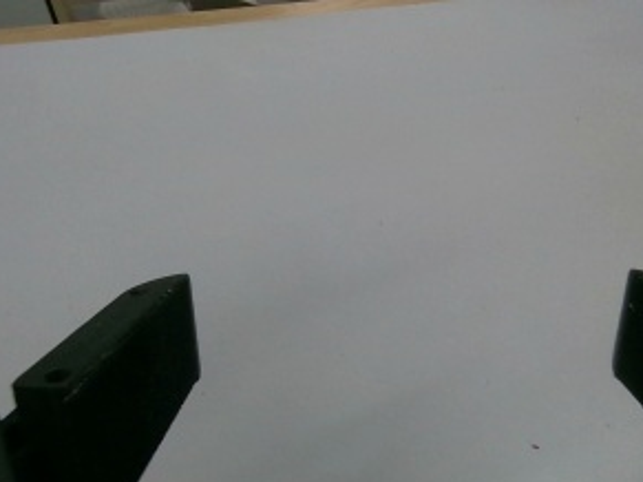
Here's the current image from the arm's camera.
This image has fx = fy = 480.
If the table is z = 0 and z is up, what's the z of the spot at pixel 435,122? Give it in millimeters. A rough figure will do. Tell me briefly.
The spot at pixel 435,122 is 0 mm above the table.

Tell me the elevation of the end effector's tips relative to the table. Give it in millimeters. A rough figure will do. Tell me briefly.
The tool tip's height over the table is 68 mm.

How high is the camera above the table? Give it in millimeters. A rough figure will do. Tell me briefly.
The camera is 154 mm above the table.

